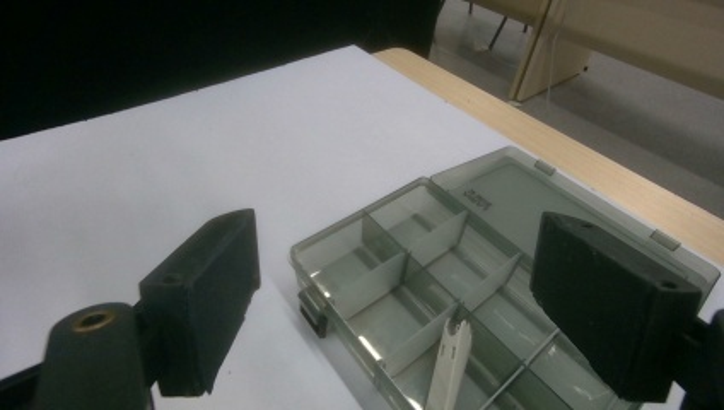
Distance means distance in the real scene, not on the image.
How far is pixel (265, 214) located from pixel (255, 106)? A rough figure will do. 18 cm
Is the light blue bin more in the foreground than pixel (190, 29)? not visible
Can you tell me whether pixel (342, 364) or pixel (239, 38) is closer to the camera? pixel (342, 364)
distance from camera to the small white strip? A rough figure will do. 21 cm
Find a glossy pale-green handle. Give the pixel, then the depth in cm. no glossy pale-green handle in view
